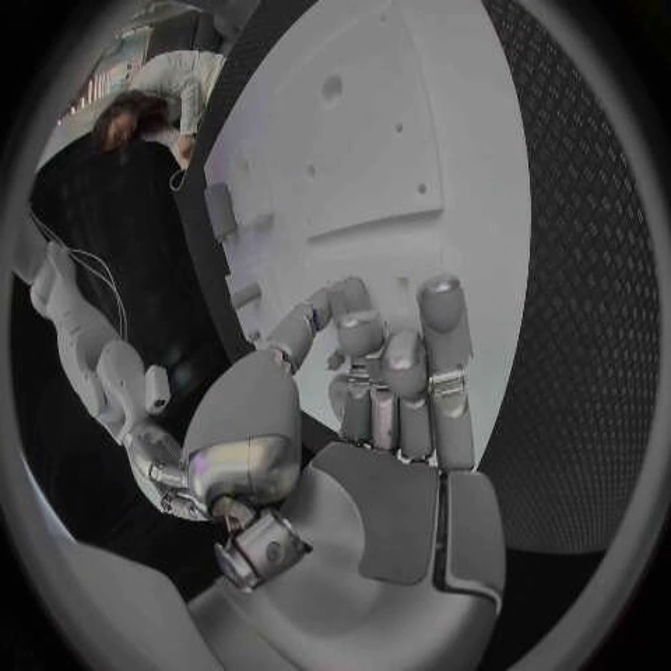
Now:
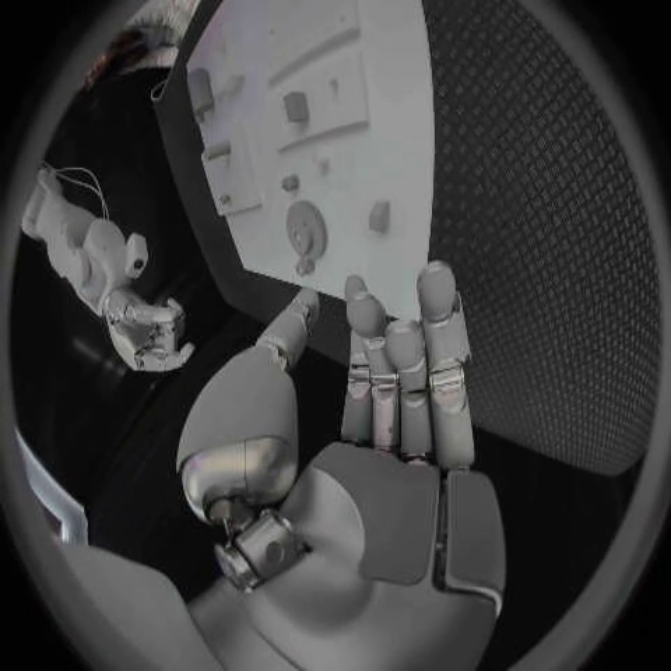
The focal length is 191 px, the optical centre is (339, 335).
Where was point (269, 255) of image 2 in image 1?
[302, 396]
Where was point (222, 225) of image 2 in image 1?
[248, 343]
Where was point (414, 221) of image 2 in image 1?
[474, 426]
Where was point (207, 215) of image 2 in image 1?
[230, 325]
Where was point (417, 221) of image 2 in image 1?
[477, 426]
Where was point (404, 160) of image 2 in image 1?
[476, 376]
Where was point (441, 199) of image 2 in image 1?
[505, 412]
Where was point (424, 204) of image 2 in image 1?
[487, 415]
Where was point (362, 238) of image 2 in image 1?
hidden
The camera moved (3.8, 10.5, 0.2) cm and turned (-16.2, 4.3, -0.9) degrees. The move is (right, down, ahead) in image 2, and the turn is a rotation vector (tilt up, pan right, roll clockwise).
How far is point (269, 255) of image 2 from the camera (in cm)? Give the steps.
In image 1: (302, 396)
Lens distortion: too large to triangulate
Estimated depth ≈ 31.6 cm
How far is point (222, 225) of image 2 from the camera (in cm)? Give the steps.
In image 1: (248, 343)
Lens distortion: too large to triangulate
Estimated depth ≈ 36.6 cm
